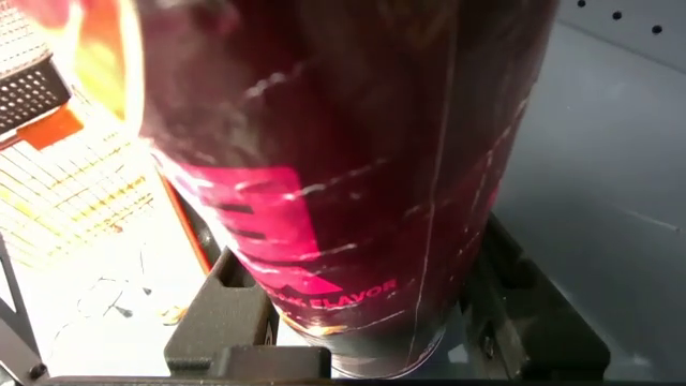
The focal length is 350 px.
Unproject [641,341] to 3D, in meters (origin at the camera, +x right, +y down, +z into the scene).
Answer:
(0.127, 0.063, 0.148)

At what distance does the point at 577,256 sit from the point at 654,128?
10.9 cm

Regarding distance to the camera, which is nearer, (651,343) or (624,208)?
(651,343)

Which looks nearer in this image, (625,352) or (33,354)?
(625,352)

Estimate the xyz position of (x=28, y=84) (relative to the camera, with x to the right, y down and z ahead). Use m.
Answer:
(-0.416, -0.144, 0.460)

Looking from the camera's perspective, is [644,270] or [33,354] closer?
[644,270]

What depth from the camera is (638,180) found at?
0.192 m

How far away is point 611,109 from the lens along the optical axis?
0.731 ft

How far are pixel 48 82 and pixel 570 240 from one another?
0.614m

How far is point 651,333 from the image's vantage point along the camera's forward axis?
0.149 meters

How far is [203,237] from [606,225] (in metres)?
0.218

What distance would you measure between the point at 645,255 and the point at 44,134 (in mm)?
714

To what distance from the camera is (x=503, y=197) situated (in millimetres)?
197

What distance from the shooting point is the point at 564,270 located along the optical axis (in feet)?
0.554

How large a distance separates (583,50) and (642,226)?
14.6 cm

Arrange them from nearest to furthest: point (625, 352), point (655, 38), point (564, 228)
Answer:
point (625, 352) < point (564, 228) < point (655, 38)

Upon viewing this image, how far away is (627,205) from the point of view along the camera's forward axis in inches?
7.26

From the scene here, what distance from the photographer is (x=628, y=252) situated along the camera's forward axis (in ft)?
0.559

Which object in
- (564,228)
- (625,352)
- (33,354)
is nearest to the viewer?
(625,352)

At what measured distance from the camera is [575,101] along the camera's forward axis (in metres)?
0.231

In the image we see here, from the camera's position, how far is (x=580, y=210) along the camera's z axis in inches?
7.34

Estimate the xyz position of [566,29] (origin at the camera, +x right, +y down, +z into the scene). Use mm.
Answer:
(171, -124, 264)

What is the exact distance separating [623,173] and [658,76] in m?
0.085
